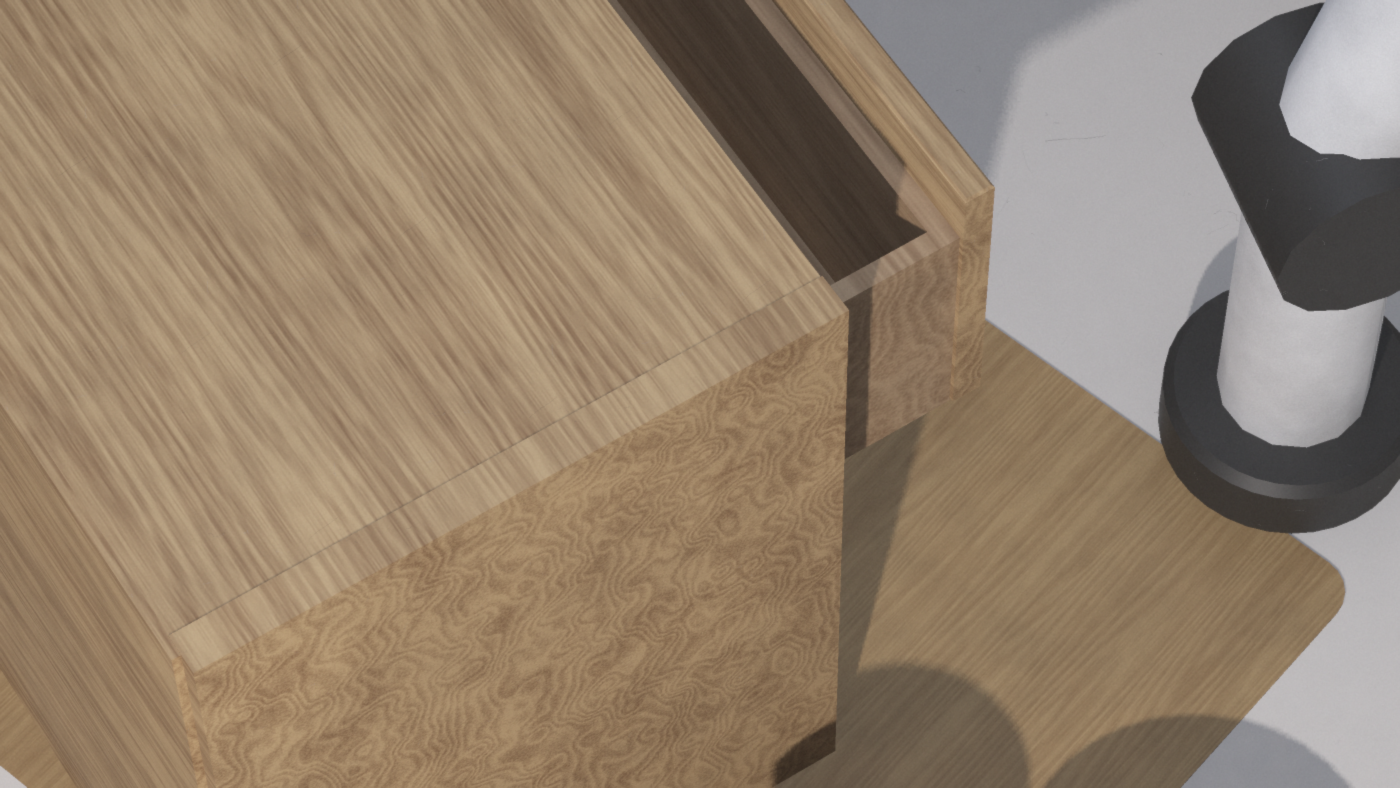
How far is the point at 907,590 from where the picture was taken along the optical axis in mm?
2000

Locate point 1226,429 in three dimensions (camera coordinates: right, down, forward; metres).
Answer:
(0.205, 0.014, 1.996)

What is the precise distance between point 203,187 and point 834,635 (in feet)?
1.030

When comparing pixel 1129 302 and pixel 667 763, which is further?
pixel 1129 302

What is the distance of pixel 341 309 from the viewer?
169.2 cm

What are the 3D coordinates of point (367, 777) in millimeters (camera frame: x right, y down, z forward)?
(-114, 131, 1751)

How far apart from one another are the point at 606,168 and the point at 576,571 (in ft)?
0.445

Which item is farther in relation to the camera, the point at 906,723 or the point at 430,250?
the point at 906,723

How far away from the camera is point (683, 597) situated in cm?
178.5

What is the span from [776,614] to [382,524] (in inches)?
9.16

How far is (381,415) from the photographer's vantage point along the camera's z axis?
1.671 meters

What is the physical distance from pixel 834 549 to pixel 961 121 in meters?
0.339

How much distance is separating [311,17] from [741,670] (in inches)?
11.52

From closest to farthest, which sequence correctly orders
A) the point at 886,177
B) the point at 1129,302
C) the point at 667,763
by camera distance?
the point at 886,177, the point at 667,763, the point at 1129,302

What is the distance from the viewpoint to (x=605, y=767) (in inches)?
73.06

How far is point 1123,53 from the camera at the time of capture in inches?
83.90

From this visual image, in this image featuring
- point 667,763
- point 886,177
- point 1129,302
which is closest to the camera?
point 886,177

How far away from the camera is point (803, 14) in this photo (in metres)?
1.785

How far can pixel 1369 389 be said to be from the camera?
2.005m

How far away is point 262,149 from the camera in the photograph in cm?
172.5

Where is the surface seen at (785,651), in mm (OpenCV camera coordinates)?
(31, 94, 1868)

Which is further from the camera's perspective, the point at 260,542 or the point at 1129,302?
the point at 1129,302

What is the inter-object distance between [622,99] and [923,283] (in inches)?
4.90
